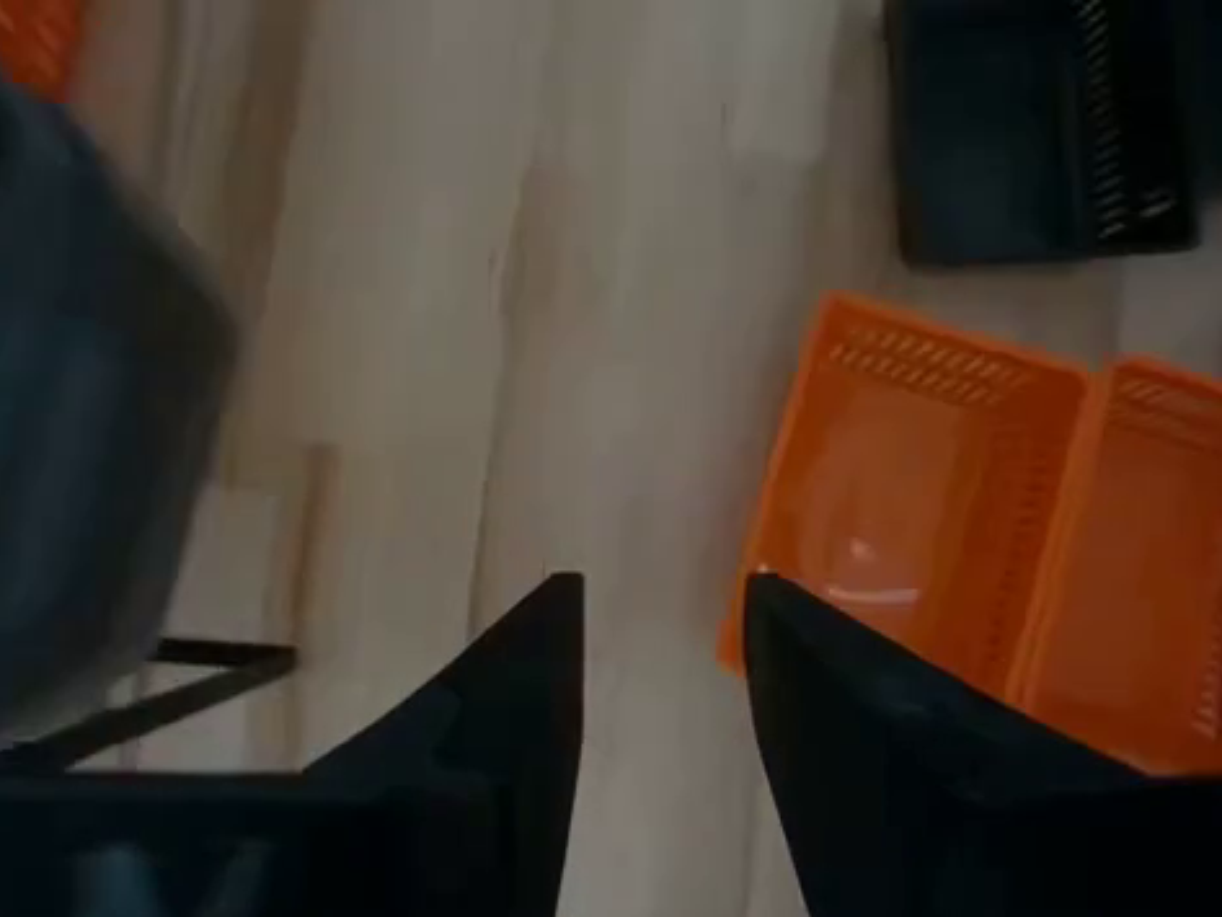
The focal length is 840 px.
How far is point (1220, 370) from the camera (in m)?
0.380
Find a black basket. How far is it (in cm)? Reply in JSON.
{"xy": [1042, 140], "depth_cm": 38.4}
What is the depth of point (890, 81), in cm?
38.7
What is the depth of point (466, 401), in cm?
37.6
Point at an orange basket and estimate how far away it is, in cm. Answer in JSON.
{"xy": [933, 412], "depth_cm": 37.5}
